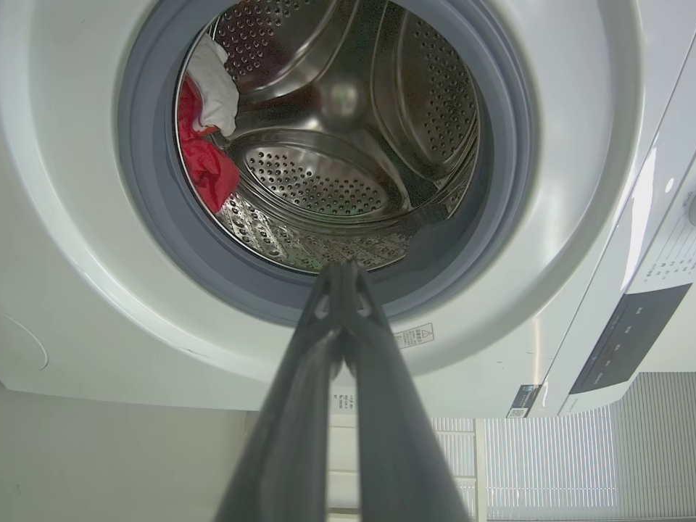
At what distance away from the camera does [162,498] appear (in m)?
0.928

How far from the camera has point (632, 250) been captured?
12.33 inches

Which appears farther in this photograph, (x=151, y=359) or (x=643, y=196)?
(x=151, y=359)

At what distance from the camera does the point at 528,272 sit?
342 mm

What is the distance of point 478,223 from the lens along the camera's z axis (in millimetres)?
319

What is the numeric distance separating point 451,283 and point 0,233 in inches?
17.09

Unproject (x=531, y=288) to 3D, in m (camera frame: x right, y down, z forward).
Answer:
(0.179, 0.028, 0.349)

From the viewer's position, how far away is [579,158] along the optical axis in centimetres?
28.2

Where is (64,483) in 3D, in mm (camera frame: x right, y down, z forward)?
(-497, 391, 617)

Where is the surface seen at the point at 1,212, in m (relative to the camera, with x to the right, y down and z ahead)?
(-0.315, -0.044, 0.315)

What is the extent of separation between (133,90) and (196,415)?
109.4cm

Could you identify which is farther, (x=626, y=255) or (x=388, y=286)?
(x=388, y=286)

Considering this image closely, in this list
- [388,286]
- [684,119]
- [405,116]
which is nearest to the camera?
[684,119]

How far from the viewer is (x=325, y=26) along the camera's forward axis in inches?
21.96

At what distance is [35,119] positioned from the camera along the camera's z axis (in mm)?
283

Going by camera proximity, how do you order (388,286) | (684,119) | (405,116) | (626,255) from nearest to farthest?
(684,119) < (626,255) < (388,286) < (405,116)

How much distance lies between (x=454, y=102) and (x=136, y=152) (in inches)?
19.59

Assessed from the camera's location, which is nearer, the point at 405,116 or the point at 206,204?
the point at 206,204

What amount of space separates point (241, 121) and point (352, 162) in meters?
0.218

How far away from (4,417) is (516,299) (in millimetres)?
713

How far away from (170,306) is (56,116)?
0.677 feet

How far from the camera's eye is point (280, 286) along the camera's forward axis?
0.415m

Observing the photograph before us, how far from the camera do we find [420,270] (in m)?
0.386
